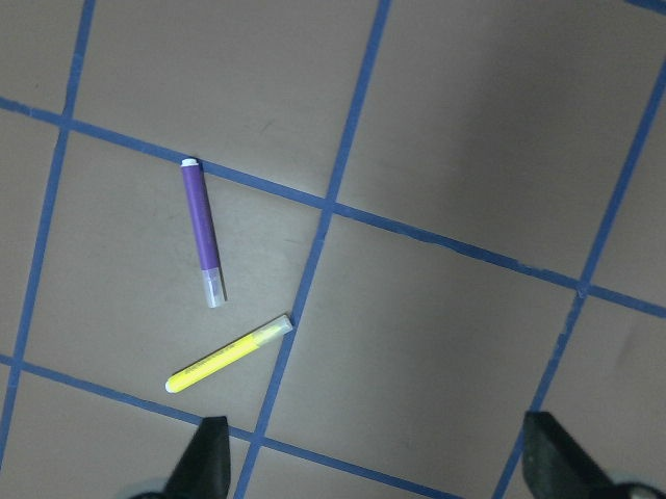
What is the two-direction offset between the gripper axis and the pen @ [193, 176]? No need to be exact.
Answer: left: 14 cm, then up: 9 cm
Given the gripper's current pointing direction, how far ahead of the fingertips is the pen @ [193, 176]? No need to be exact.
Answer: 27 cm
